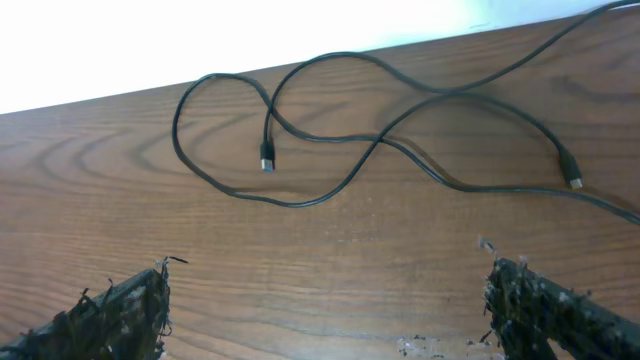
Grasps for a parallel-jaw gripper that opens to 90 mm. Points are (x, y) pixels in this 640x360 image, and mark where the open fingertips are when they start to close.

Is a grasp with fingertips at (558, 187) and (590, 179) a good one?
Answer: Yes

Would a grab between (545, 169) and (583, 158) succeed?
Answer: Yes

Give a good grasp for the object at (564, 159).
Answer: [[541, 173], [589, 157]]

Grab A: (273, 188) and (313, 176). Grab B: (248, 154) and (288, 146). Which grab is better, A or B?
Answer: B

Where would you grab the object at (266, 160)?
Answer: [[255, 153], [280, 148]]

